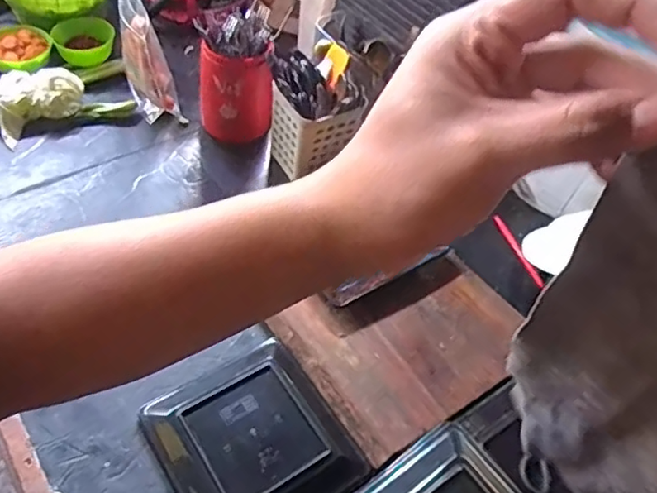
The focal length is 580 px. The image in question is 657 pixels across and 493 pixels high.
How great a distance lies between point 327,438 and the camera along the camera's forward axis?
65.6 cm

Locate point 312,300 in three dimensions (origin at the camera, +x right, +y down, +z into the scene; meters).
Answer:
(-0.022, 0.070, 0.753)

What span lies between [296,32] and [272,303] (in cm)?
94.6

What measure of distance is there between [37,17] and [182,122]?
0.351m

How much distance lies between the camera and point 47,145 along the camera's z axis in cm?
88.6

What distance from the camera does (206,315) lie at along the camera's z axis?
0.289 meters

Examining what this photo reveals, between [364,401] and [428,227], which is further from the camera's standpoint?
[364,401]

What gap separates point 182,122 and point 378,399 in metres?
0.561

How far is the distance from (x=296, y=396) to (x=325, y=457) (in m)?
0.075

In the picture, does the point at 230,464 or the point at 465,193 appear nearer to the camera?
the point at 465,193

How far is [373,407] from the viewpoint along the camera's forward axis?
0.690 meters

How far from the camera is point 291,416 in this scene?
2.165ft

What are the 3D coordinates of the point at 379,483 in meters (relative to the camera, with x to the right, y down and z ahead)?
(0.045, 0.216, 0.544)

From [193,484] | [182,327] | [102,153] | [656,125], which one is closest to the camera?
[656,125]

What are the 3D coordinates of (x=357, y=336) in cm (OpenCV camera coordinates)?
(3.4, 11.1, 73.6)

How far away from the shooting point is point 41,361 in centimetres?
30.4

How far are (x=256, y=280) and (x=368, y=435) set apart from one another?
0.456 meters

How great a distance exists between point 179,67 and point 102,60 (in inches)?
5.95

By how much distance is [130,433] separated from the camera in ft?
2.084

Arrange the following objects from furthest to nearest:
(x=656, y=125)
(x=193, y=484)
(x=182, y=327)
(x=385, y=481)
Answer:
(x=193, y=484) → (x=385, y=481) → (x=182, y=327) → (x=656, y=125)

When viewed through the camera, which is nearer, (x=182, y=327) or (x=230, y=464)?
(x=182, y=327)

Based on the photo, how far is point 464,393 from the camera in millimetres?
712

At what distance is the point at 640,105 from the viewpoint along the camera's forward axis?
8.35 inches
